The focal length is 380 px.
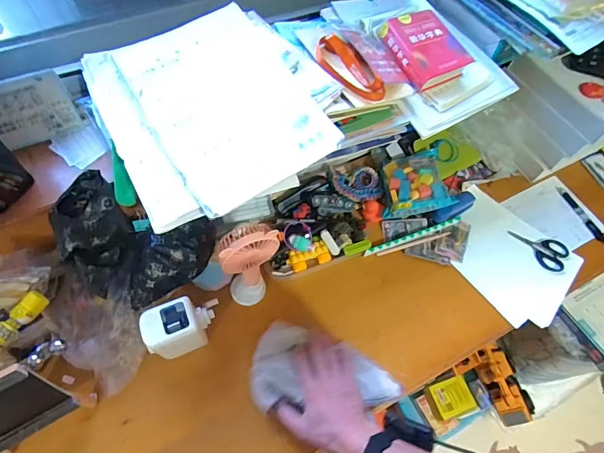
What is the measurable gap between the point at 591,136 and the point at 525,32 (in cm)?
23.4

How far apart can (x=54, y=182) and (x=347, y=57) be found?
481 mm

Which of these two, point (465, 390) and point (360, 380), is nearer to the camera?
point (360, 380)

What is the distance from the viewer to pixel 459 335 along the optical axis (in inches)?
27.00

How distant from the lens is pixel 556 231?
2.610ft

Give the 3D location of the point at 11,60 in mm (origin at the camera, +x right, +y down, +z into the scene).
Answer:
(-460, -262, 601)

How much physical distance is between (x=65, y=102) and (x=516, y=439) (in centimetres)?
154.8

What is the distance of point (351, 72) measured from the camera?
58.8cm

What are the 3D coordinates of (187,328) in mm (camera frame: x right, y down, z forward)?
(-167, 150, 554)

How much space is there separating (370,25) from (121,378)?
0.730 metres

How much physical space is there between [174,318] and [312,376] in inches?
8.89

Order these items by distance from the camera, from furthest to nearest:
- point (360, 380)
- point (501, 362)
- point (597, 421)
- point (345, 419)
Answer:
1. point (597, 421)
2. point (501, 362)
3. point (360, 380)
4. point (345, 419)

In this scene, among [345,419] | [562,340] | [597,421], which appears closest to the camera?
[345,419]

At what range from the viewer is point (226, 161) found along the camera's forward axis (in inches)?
19.97

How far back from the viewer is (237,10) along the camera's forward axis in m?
0.595

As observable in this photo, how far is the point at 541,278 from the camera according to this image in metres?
0.743

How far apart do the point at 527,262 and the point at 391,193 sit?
0.303 metres

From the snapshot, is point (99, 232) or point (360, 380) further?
point (360, 380)

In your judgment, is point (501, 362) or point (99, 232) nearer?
point (99, 232)

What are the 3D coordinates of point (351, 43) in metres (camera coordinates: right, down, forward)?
(0.077, -0.288, 0.597)

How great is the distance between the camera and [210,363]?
62.7 cm

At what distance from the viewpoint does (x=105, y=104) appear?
0.539 metres

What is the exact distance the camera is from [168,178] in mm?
498
